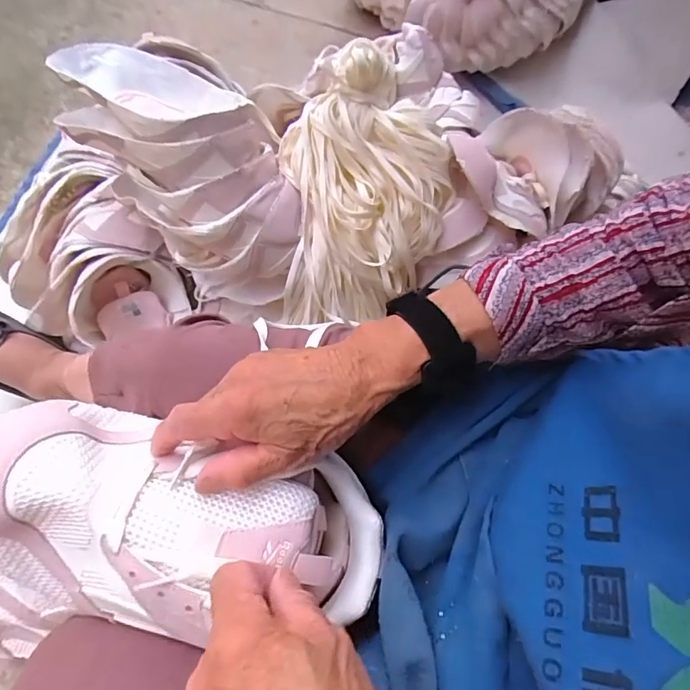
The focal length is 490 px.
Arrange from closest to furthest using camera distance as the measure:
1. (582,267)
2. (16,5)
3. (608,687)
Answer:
(608,687), (582,267), (16,5)

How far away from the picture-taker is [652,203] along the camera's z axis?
0.271 m

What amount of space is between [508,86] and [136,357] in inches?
39.52

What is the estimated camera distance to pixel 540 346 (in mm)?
299

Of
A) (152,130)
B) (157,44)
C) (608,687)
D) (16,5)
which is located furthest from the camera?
(16,5)

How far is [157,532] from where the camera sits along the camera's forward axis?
0.942ft

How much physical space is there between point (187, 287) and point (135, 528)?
469mm

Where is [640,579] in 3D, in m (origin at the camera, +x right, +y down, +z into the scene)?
(0.132, 0.104, 0.220)

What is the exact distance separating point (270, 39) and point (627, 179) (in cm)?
88.4

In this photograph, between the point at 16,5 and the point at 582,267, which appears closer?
the point at 582,267

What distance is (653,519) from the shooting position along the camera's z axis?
225 millimetres

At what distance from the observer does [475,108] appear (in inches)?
32.92

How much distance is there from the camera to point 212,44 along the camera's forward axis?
3.811 ft

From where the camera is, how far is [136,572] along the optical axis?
27.8 cm

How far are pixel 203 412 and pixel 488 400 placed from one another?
19.0cm

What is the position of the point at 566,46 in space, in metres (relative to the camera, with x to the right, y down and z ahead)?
(0.500, -0.675, 1.035)

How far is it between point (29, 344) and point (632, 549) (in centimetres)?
70.1

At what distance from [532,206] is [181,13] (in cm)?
103.9

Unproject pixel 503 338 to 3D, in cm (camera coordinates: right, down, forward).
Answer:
(9.4, -0.4, 28.6)

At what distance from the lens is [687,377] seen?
22.1 centimetres

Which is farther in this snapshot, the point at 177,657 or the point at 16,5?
the point at 16,5

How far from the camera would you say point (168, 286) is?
28.03 inches
